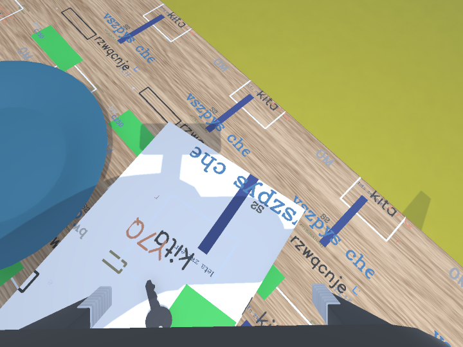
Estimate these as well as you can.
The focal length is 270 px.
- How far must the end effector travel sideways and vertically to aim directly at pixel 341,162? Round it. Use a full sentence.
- Lining the jaws up with pixel 341,162 requires a translation of 5 in right and 3 in up.
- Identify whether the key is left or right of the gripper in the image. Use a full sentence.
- The lateral correction needed for the key is to the left.
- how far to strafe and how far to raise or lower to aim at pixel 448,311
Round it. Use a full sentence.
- To center pixel 448,311 on the tool axis, the gripper moves 8 in right and 2 in down.
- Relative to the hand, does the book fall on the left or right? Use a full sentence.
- To reach the book, the hand has to go left.
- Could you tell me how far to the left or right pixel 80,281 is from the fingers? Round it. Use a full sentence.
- The left/right gap between the gripper fingers and pixel 80,281 measures 4 in left.
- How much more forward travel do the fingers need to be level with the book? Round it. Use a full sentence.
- The axial distance from the jaws to the book is 3 in.
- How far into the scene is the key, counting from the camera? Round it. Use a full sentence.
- The key appears at a camera distance of 7 in.
